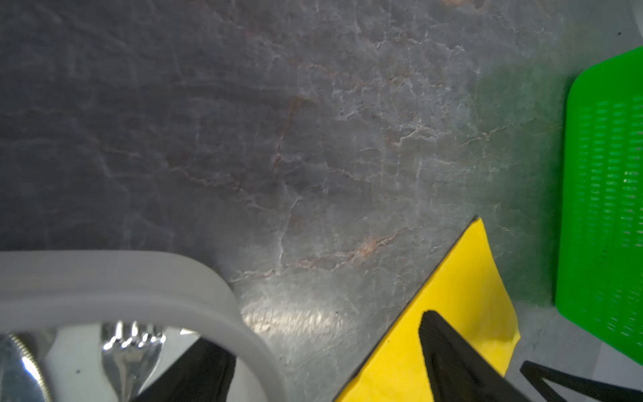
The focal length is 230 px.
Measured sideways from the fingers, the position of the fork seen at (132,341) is 8.6 cm left.
